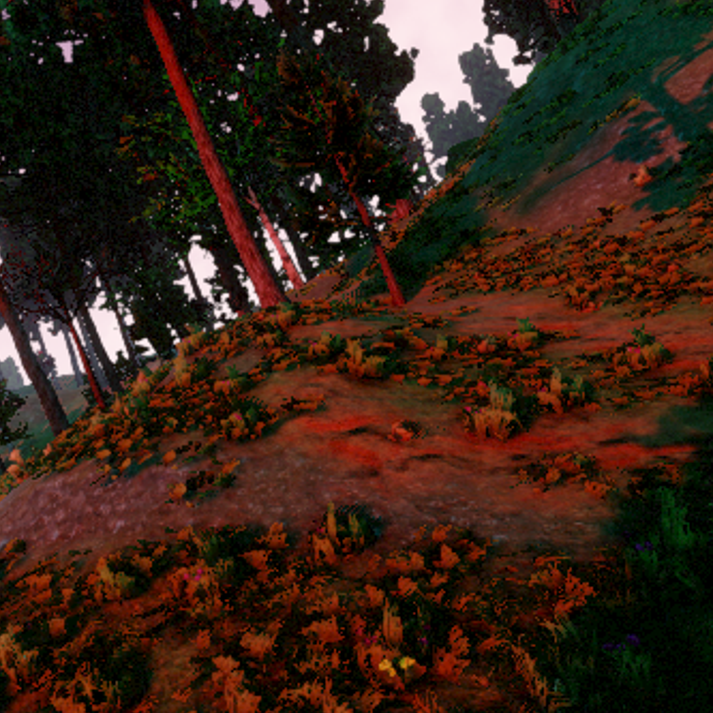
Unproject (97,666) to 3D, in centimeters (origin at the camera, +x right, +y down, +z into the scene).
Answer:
(-198, 235, 506)

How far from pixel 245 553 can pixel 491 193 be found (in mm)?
15815

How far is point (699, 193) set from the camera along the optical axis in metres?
14.3

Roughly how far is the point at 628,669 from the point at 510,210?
52.1ft

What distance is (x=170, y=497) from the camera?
7.03 metres

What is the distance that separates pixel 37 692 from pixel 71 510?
260 cm

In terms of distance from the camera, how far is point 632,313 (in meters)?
11.4

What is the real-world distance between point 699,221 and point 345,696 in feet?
38.9

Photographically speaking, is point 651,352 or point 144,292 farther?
point 144,292

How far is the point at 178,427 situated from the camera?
817cm

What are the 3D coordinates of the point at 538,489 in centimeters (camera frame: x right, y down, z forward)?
(146, 110, 620)

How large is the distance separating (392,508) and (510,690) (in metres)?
2.24

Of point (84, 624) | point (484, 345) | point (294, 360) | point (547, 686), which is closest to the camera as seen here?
point (547, 686)

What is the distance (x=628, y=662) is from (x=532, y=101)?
2087 centimetres

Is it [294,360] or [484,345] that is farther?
[484,345]

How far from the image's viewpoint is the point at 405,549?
5741mm

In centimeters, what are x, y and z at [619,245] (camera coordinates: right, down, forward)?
(507, -226, 1467)

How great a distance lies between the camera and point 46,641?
5.31 metres

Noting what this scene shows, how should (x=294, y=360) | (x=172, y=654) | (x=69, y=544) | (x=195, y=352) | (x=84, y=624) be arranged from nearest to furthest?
(x=172, y=654) < (x=84, y=624) < (x=69, y=544) < (x=294, y=360) < (x=195, y=352)

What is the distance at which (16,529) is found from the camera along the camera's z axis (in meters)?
7.68

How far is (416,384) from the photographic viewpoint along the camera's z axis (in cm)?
904

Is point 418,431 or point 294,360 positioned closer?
point 418,431

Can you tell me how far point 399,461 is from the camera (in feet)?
22.8
